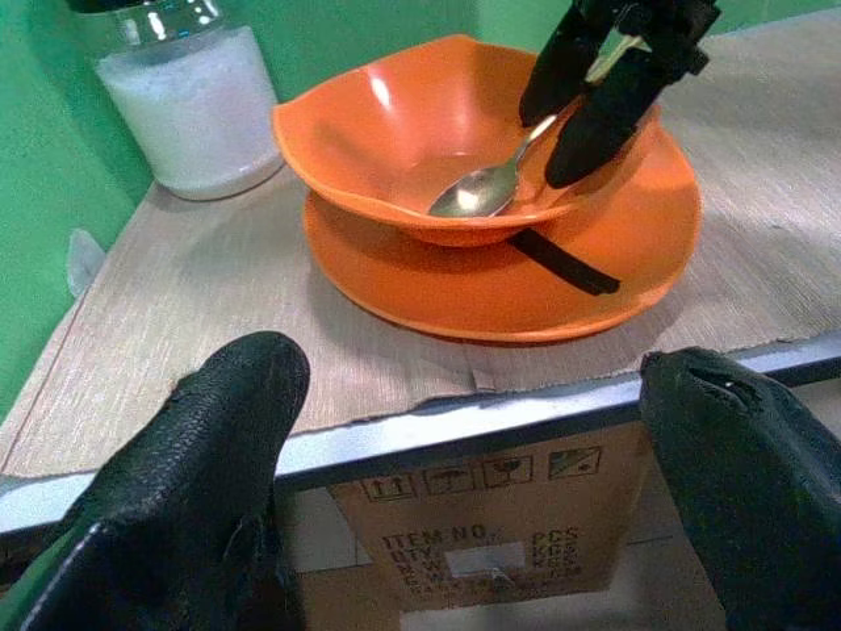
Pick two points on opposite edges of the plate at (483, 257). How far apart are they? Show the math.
Physical size ≈ 18.5 cm
Endpoints: (333, 285), (699, 217)
Size in pixels = √((699 - 333)² + (285 - 217)²) = 372 px
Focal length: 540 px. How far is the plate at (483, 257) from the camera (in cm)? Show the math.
Distance = focal length · physical size / size in pixels = 540 · 18.5 / 372 = 26.9 cm
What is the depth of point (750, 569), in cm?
6.9
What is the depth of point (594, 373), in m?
0.224
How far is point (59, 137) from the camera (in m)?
0.319
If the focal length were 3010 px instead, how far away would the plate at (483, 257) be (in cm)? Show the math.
Distance = focal length · physical size / size in pixels = 3010 · 18.5 / 372 = 149.7 cm
